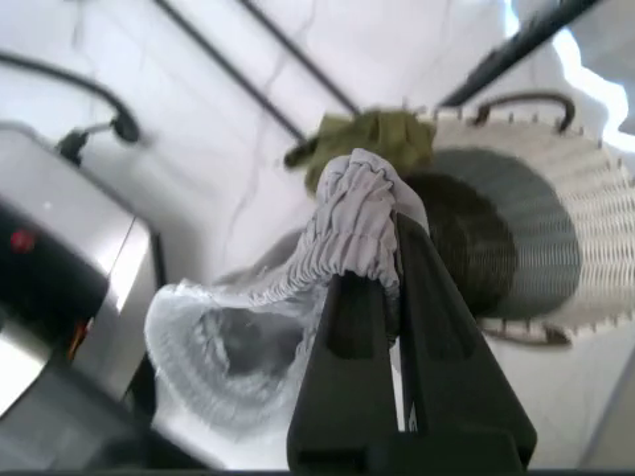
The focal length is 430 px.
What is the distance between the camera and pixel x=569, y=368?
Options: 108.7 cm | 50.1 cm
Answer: 108.7 cm
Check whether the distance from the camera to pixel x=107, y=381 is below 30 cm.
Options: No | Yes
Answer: No
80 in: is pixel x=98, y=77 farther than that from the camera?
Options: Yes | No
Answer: No
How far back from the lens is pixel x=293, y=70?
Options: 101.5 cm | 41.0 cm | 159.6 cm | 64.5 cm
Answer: 101.5 cm
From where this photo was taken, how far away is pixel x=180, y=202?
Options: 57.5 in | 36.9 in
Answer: 36.9 in
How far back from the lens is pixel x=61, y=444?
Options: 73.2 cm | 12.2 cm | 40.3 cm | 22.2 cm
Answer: 40.3 cm
